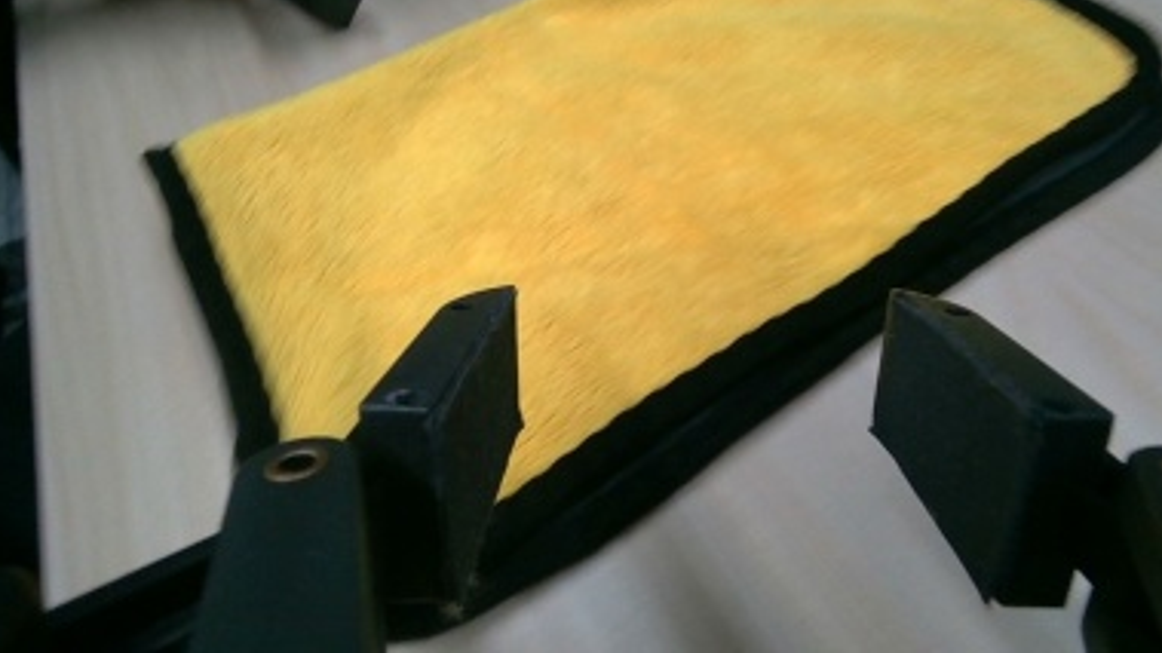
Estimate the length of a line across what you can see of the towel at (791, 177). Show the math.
Physical size ~ 30.7 cm
Opposite edges: (238, 414), (1140, 29)
Apparent size = sqrt((1140 - 238)**2 + (414 - 29)**2) = 981 px
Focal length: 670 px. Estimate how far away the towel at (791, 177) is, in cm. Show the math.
Distance from the camera = focal length * physical size / apparent size = 670 * 30.7 / 981 = 21.0 cm
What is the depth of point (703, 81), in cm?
23.2
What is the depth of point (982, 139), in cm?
20.1
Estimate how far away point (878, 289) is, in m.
0.178
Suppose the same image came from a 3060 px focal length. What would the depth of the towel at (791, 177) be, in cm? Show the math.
Distance from the camera = focal length * physical size / apparent size = 3060 * 30.7 / 981 = 95.8 cm
